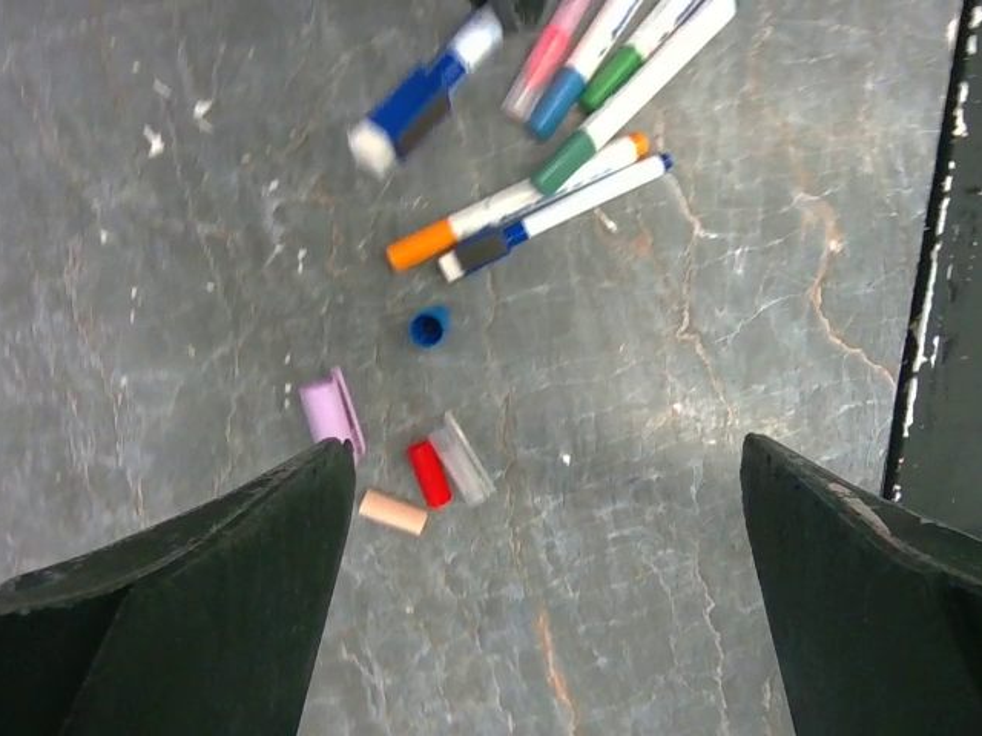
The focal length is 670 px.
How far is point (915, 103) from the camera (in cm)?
30.4
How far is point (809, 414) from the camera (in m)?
0.323
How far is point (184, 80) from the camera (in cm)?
27.8
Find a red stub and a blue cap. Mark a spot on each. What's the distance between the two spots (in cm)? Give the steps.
Red stub: pixel (427, 471), depth ≈ 30.4 cm
Blue cap: pixel (563, 92), depth ≈ 28.1 cm
Difference across the image ≈ 17.6 cm
Depth difference = 30.4 - 28.1 = 2.3 cm
Straight-line distance = √(difference across the image² + depth difference²) = √(17.6² + 2.3²) = 17.7 cm
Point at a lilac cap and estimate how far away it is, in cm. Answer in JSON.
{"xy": [324, 397], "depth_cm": 28.3}
